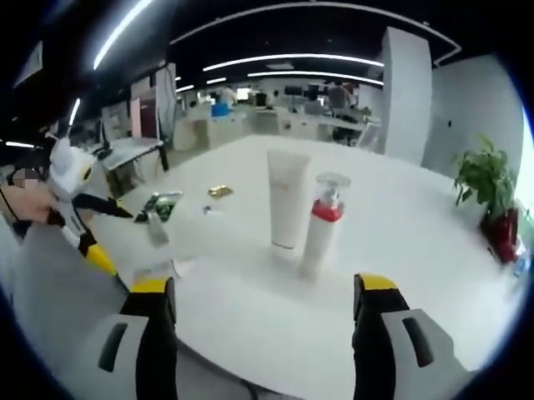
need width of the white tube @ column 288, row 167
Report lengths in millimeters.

51 mm or so.

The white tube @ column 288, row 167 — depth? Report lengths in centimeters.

I'd say 22.2 cm.

